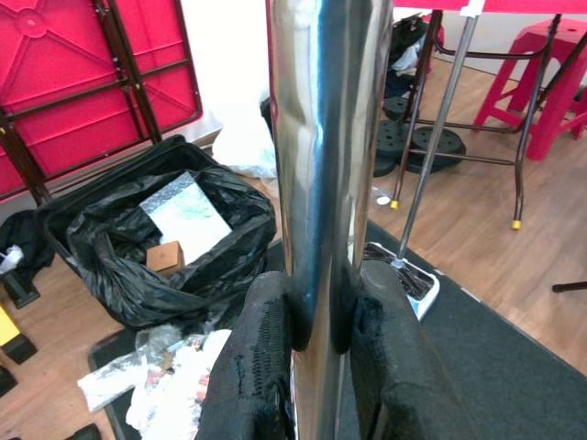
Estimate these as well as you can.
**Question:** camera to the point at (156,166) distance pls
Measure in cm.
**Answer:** 102.9 cm

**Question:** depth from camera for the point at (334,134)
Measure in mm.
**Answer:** 65 mm

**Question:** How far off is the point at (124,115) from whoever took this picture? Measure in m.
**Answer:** 1.173 m

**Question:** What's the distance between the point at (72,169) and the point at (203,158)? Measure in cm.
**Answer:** 42.3 cm

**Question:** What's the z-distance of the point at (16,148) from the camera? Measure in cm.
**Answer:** 97.3 cm

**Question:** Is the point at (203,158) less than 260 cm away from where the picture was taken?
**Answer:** yes

